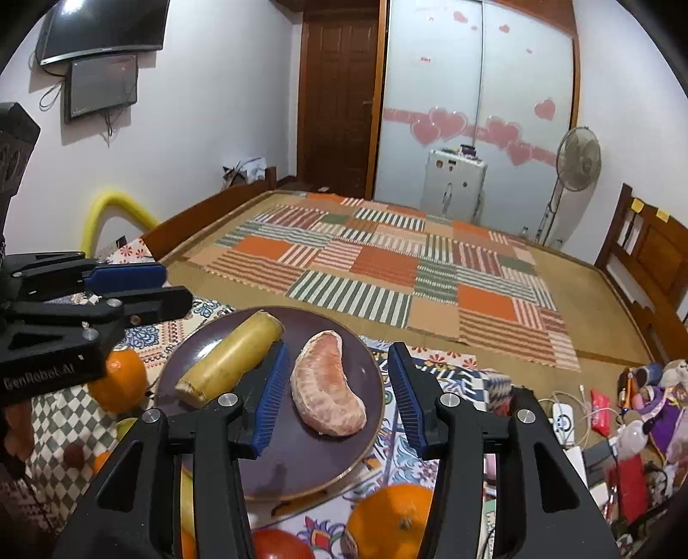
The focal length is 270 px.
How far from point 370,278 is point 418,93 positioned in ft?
5.336

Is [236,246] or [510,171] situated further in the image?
[510,171]

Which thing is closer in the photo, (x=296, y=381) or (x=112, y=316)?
(x=112, y=316)

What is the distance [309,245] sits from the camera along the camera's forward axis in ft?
2.748

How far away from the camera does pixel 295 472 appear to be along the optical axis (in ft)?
0.484

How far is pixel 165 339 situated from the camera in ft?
0.847

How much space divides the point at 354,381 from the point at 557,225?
6.743ft

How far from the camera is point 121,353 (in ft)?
0.565

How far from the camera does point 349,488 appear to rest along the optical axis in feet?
0.501

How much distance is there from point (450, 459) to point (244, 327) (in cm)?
20.7

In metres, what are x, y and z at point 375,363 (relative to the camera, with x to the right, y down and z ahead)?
(0.034, 0.068, 0.224)

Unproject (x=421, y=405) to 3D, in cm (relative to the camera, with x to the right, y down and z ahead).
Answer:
(2.7, 3.8, 7.5)

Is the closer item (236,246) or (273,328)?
(273,328)

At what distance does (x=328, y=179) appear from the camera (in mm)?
2651

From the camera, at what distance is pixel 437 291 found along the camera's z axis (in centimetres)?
67.3

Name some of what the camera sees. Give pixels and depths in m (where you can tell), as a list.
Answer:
- red fruit [279,544]
- pink peeled pomelo segment [329,387]: 0.196 m
- plate [301,465]: 0.155 m

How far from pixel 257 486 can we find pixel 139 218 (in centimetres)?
148.0

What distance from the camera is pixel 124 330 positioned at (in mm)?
90
